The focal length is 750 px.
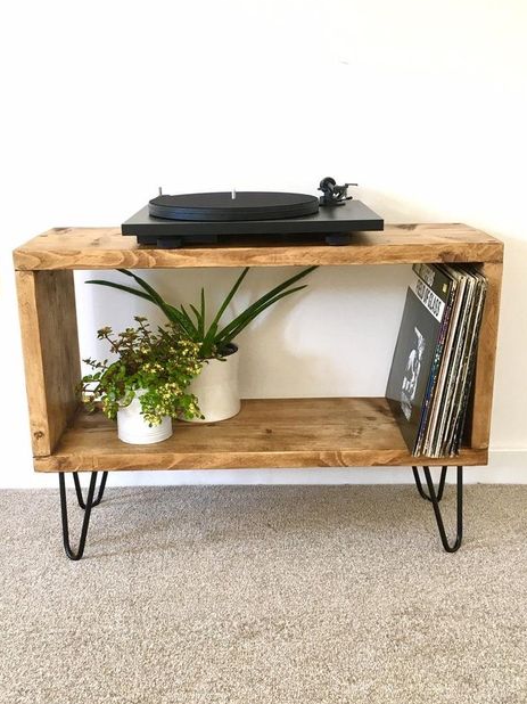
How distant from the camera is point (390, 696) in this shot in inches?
39.3

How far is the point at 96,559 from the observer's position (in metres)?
1.34

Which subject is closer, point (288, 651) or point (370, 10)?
point (288, 651)

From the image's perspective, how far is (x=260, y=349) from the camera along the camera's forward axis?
1.53 metres

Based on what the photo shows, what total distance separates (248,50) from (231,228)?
43 centimetres

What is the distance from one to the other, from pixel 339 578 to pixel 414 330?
455 mm

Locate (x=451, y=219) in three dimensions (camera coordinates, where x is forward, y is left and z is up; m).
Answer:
(1.45, -0.36, 0.26)

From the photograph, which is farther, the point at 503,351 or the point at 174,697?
the point at 503,351

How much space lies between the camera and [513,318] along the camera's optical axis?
152cm

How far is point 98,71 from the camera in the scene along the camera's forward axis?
1.38m

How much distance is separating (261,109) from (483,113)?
0.42 meters

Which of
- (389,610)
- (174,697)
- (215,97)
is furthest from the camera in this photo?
(215,97)

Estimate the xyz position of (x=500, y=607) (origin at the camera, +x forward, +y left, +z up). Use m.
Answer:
(1.18, -0.37, -0.40)

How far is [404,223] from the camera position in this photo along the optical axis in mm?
1431

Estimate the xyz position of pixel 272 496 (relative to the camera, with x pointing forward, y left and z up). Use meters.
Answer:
(1.56, -0.02, -0.30)

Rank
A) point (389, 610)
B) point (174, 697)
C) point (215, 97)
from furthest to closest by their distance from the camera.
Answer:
1. point (215, 97)
2. point (389, 610)
3. point (174, 697)

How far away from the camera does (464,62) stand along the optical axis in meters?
1.38

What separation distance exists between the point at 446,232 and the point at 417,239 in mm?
105

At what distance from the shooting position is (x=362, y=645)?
1096mm

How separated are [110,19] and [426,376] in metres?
0.85

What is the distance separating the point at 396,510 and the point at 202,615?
0.49 metres

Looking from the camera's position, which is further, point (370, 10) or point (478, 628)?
point (370, 10)

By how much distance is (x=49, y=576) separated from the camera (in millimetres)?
1284
